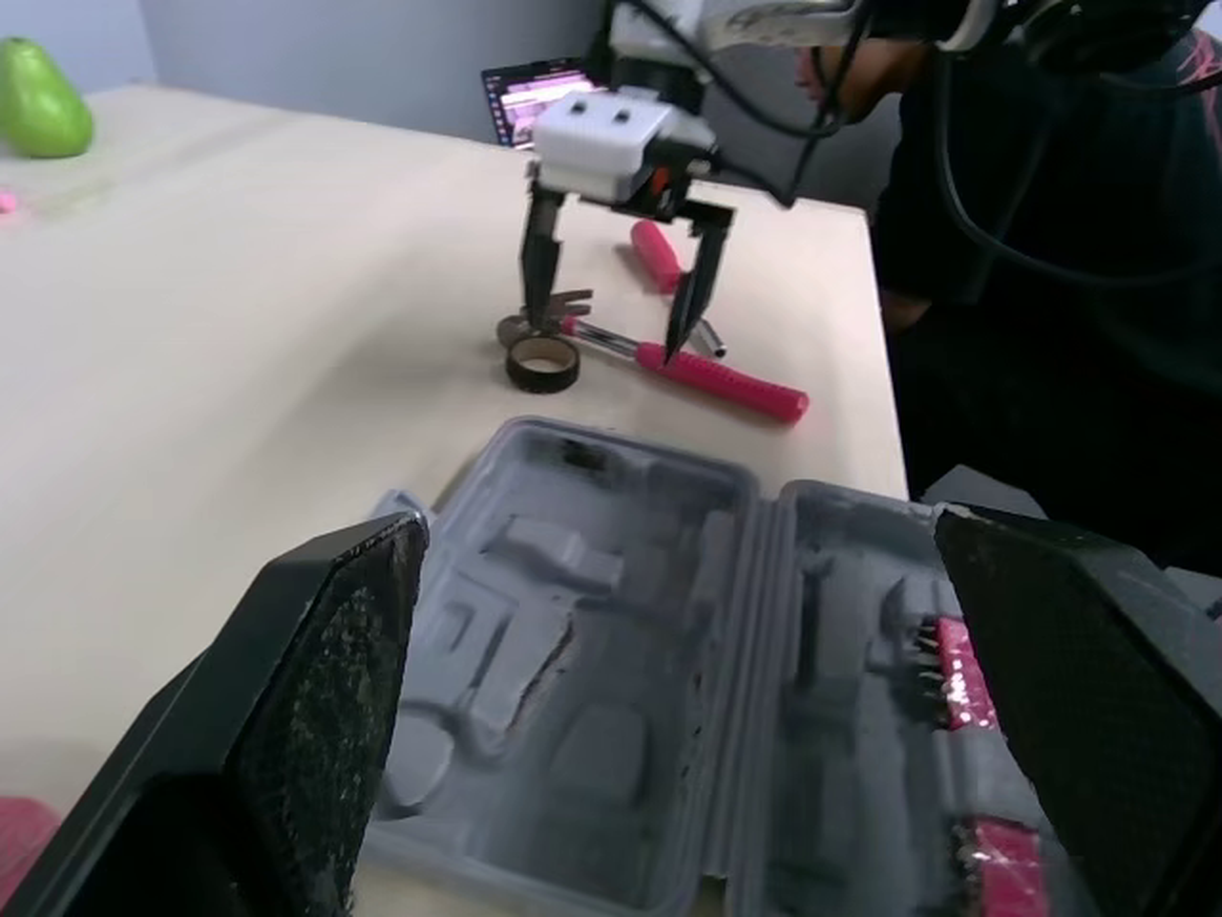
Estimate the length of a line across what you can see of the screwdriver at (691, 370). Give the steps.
Real size ≈ 14.7 cm
Endpoints: (562, 325), (804, 411)
Size in pixels = √((804 - 562)² + (411 - 325)²) = 257 px
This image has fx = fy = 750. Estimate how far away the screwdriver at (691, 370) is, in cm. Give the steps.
Distance = focal length × real size / size in pixels = 750 × 14.7 / 257 = 42.9 cm
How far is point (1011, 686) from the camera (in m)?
0.083
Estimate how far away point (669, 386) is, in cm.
41.2
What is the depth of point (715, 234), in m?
0.360
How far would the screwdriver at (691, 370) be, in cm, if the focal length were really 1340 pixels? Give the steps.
Distance = focal length × real size / size in pixels = 1340 × 14.7 / 257 = 76.6 cm
